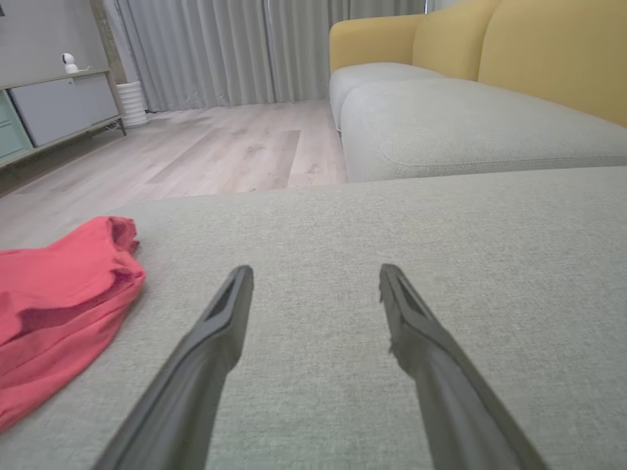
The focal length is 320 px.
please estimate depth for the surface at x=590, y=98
About 801 millimetres from the camera.
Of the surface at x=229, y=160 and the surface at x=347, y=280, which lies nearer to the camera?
The surface at x=347, y=280 is in front.
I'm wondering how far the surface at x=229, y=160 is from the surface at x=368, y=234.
I get 1648 millimetres.
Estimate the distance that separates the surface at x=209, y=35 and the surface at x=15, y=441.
Around 3796 millimetres.
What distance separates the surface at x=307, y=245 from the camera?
Depth: 271 millimetres.
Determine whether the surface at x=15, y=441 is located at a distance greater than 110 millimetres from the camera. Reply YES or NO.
YES
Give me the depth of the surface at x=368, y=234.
It's roughly 278 millimetres from the lens.
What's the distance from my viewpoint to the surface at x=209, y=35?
Its depth is about 3206 millimetres.
